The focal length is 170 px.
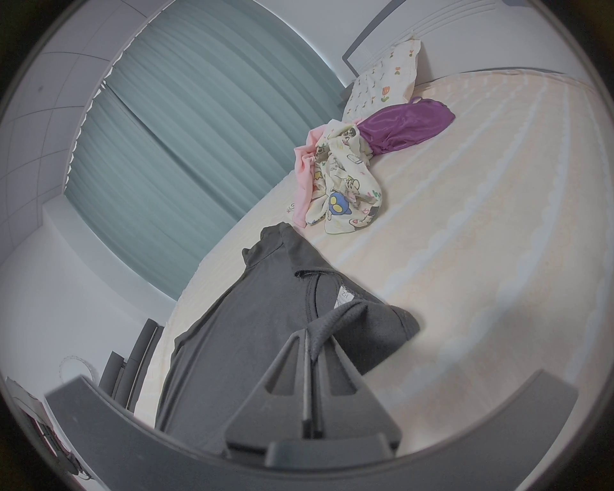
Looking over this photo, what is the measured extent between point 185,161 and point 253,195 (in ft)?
2.474

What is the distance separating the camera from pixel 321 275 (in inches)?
7.93

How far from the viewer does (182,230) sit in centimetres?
160.9

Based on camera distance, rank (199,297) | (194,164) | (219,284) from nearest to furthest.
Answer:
(219,284), (199,297), (194,164)

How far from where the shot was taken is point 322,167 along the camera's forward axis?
12.17 inches

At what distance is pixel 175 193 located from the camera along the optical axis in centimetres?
138.4

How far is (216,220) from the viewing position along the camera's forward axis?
5.246 ft

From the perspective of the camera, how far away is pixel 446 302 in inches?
3.84

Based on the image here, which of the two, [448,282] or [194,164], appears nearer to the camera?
[448,282]

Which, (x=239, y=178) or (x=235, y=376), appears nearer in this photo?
(x=235, y=376)

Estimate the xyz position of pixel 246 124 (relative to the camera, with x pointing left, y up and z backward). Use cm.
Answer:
(52.9, 106.2, -120.6)

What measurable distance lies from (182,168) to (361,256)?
6.003 ft

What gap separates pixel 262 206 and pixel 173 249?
159.3cm

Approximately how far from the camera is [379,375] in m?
0.096

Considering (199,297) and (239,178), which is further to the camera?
(239,178)

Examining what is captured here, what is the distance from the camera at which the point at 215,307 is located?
36.2cm

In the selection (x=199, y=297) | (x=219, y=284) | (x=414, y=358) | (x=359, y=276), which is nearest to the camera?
(x=414, y=358)

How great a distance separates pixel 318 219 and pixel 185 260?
2165 mm

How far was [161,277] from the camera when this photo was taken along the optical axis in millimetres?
1850

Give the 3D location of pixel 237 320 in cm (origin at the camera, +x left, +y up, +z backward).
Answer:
(12.1, -13.0, -26.3)

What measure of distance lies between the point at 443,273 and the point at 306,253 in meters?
0.171

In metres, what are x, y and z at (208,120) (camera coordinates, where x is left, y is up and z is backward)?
(0.870, 1.102, -1.109)

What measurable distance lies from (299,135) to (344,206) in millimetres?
1468
